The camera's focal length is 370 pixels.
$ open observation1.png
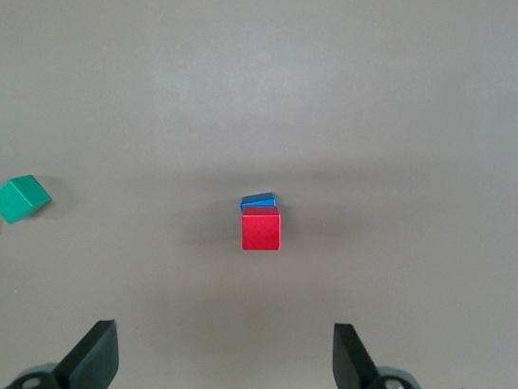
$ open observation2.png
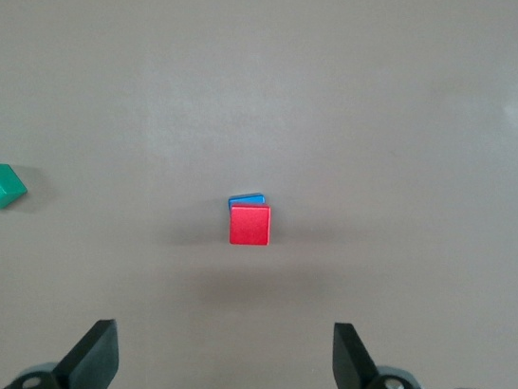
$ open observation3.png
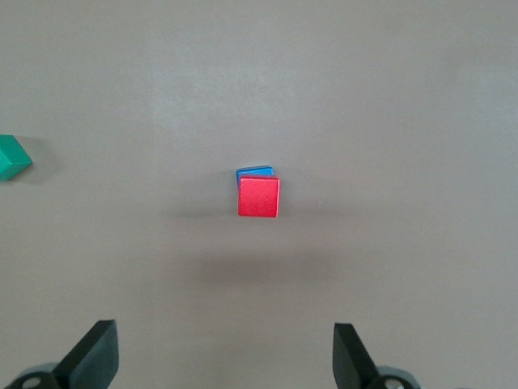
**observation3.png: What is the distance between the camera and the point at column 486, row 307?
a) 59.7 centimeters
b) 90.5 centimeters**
a) 59.7 centimeters

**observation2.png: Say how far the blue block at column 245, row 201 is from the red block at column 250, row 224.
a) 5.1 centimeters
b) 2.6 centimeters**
a) 5.1 centimeters

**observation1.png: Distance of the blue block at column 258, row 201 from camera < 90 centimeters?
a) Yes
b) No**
a) Yes

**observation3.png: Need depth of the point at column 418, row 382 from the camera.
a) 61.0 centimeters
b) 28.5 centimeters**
a) 61.0 centimeters

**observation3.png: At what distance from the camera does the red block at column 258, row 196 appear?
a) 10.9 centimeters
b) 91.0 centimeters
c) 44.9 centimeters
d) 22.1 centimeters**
c) 44.9 centimeters

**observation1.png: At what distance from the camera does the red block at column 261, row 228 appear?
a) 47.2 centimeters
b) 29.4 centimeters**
a) 47.2 centimeters

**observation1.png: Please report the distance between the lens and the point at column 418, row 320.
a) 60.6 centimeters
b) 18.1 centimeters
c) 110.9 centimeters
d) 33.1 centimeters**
a) 60.6 centimeters

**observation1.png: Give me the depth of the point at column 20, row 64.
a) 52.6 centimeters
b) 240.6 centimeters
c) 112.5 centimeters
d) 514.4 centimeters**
a) 52.6 centimeters

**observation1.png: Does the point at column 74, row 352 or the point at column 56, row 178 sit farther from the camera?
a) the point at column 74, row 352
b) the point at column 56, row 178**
b) the point at column 56, row 178

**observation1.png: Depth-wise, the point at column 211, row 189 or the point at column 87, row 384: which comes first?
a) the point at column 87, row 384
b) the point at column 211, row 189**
a) the point at column 87, row 384

